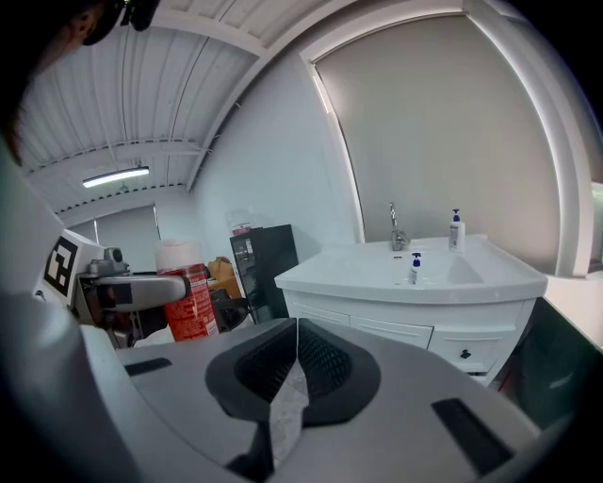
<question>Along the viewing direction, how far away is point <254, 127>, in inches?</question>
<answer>47.9 inches, roughly.</answer>
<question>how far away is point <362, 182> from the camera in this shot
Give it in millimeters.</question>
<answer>Somewhere near 906 millimeters.</answer>
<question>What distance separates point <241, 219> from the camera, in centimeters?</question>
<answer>Depth: 139.1 centimeters.</answer>
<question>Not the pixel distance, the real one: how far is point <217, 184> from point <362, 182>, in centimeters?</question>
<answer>Looks like 216.4 centimeters.</answer>
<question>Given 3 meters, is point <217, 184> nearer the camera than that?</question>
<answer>yes</answer>
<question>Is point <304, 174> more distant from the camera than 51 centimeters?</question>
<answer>yes</answer>
